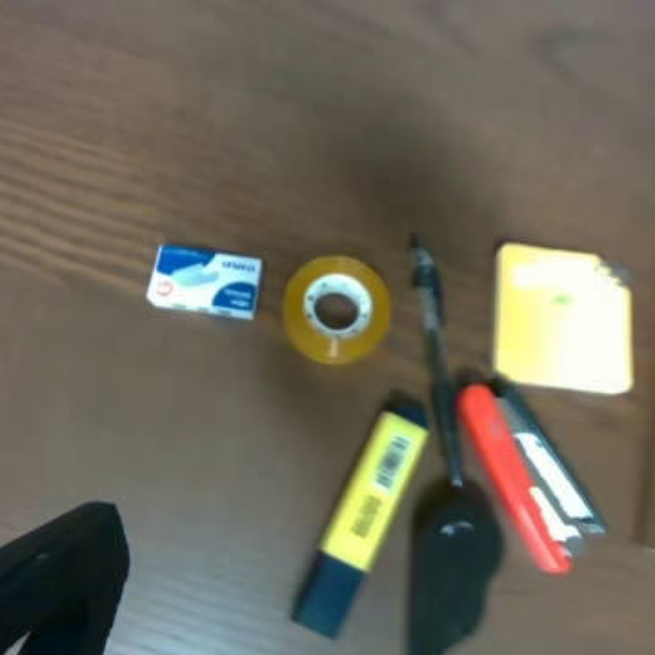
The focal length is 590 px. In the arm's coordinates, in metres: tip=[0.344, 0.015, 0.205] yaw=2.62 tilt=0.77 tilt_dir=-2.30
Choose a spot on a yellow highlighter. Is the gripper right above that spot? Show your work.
Yellow highlighter: at (382, 472)
Going straight down, the gripper lands at: (306, 514)
Gap right in the image ≈ 0.036 m
Gap up in the image ≈ 0.020 m
Image right, in the arm's axes = (cos(yaw), sin(yaw)) = (cos(2.62), sin(2.62)) = (-0.867, 0.498)
Image up, in the arm's axes = (-sin(yaw), cos(yaw)) = (-0.498, -0.867)
Move = gap right × image right + gap up × image up = 0.036 × (-0.867, 0.498) + 0.020 × (-0.498, -0.867) = (-0.041, 0.001) m
Goal = tip + move = (0.344, 0.015) + (-0.041, 0.001) = (0.303, 0.016) m
Length of the move = √((-0.041)² + 0.001²) = 0.041 m
Lined up (within 0.02 m)? 0.041 ≥ 0.02, so no
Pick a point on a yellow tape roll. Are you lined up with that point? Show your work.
Yellow tape roll: at (335, 335)
Going straight down, the gripper lands at: (306, 514)
Gap right in the image ≈ 0.009 m
Gap up in the image ≈ 0.088 m
Image right, in the arm's axes = (cos(yaw), sin(yaw)) = (cos(2.62), sin(2.62)) = (-0.867, 0.498)
Image up, in the arm's axes = (-sin(yaw), cos(yaw)) = (-0.498, -0.867)
Move = gap right × image right + gap up × image up = 0.009 × (-0.867, 0.498) + 0.088 × (-0.498, -0.867) = (-0.052, -0.072) m
Goal = tip + move = (0.344, 0.015) + (-0.052, -0.072) = (0.292, -0.057) m
Length of the move = √((-0.052)² + (-0.072)²) = 0.089 m
Lined up (within 0.02 m)? 0.089 ≥ 0.02, so no
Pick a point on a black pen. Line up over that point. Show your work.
Black pen: at (428, 284)
Going straight down, the gripper lands at: (306, 514)
Gap right in the image ≈ 0.061 m
Gap up in the image ≈ 0.123 m
Image right, in the arm's axes = (cos(yaw), sin(yaw)) = (cos(2.62), sin(2.62)) = (-0.867, 0.498)
Image up, in the arm's axes = (-sin(yaw), cos(yaw)) = (-0.498, -0.867)
Move = gap right × image right + gap up × image up = 0.061 × (-0.867, 0.498) + 0.123 × (-0.498, -0.867) = (-0.114, -0.076) m
Goal = tip + move = (0.344, 0.015) + (-0.114, -0.076) = (0.230, -0.061) m
Length of the move = √((-0.114)² + (-0.076)²) = 0.137 m
Lined up already (within 0.02 m)? 0.137 ≥ 0.02, so no
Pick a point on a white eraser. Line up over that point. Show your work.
White eraser: at (204, 281)
Going straight down, the gripper lands at: (306, 514)
Gap right in the image ≈ -0.058 m
Gap up in the image ≈ 0.114 m
Image right, in the arm's axes = (cos(yaw), sin(yaw)) = (cos(2.62), sin(2.62)) = (-0.867, 0.498)
Image up, in the arm's axes = (-sin(yaw), cos(yaw)) = (-0.498, -0.867)
Move = gap right × image right + gap up × image up = -0.058 × (-0.867, 0.498) + 0.114 × (-0.498, -0.867) = (-0.006, -0.128) m
Goal = tip + move = (0.344, 0.015) + (-0.006, -0.128) = (0.338, -0.113) m
Length of the move = √((-0.006)² + (-0.128)²) = 0.128 m
Lined up already (within 0.02 m)? 0.128 ≥ 0.02, so no
